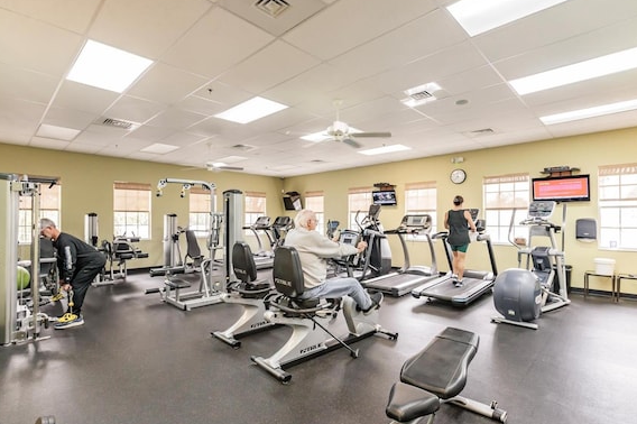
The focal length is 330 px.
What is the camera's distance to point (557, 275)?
5.39 metres

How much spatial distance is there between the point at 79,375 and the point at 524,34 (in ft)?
16.2

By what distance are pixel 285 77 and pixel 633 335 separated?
197 inches

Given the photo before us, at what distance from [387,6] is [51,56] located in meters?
3.18

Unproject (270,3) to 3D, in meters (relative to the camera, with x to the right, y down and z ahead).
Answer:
(-0.35, -1.54, 2.46)

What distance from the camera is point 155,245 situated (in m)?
8.68

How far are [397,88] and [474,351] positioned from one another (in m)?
3.09

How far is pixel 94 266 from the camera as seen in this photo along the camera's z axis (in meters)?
4.54

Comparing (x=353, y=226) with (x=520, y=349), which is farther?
(x=353, y=226)

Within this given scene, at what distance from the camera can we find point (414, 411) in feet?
4.59

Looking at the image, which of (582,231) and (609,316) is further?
(582,231)

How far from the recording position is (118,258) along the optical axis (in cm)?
688

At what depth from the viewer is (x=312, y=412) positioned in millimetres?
2287

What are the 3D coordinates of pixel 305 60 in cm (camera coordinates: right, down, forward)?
(-13, -151, 328)

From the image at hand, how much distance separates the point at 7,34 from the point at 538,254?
7010 mm

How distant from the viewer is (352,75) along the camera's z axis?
3.63 m

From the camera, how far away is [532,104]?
4.53 m

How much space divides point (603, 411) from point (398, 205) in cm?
665

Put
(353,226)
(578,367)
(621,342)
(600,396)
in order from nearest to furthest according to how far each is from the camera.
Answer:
(600,396), (578,367), (621,342), (353,226)

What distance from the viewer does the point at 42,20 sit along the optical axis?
8.70 feet

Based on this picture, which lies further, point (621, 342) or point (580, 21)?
point (621, 342)

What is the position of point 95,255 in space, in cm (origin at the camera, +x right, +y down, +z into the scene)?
(-314, 61, 458)

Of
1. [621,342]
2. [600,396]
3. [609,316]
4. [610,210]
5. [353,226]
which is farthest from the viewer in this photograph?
[353,226]
